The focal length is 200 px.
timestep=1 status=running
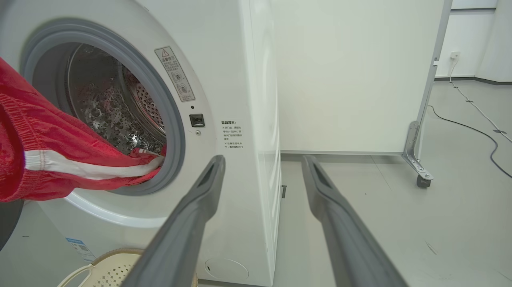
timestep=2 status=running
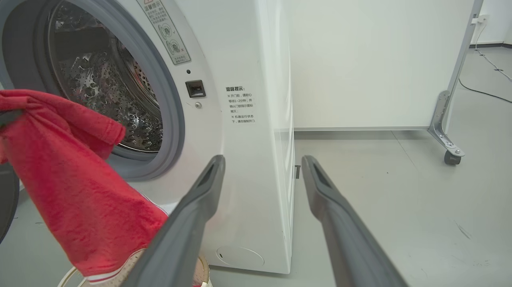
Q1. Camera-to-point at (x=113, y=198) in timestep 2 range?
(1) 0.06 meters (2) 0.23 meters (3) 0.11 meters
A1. (2) 0.23 meters

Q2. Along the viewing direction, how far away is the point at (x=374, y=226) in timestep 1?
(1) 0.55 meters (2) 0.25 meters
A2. (1) 0.55 meters

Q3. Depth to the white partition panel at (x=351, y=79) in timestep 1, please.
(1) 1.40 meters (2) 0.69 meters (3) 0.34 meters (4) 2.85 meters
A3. (2) 0.69 meters

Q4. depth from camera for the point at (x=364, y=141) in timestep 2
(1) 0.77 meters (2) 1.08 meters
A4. (1) 0.77 meters

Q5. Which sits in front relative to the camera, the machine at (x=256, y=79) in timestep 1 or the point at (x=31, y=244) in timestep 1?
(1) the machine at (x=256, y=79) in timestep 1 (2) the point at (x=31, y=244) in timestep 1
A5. (1) the machine at (x=256, y=79) in timestep 1

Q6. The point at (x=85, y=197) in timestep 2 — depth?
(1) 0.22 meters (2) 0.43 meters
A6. (1) 0.22 meters

